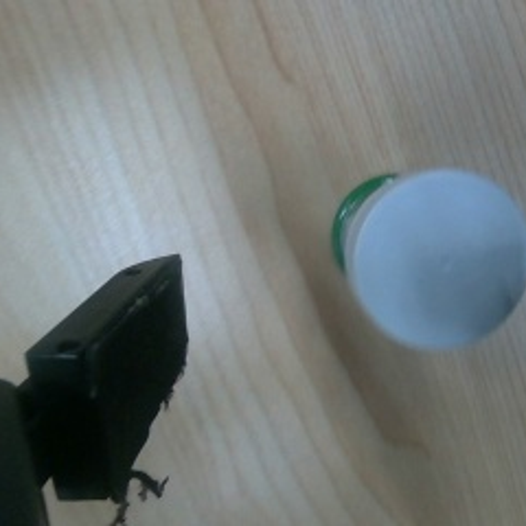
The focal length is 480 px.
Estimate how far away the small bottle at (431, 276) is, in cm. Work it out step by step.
True span ≈ 3.9 cm
Edges: (431, 169), (431, 349)
Apparent span = 349 − 169 = 180 px
Distance from the camera = focal length × true span ÷ apparent span = 480 × 3.9 ÷ 180 = 10.4 cm
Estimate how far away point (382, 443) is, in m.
0.170
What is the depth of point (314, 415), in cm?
16.7
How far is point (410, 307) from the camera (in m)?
0.103
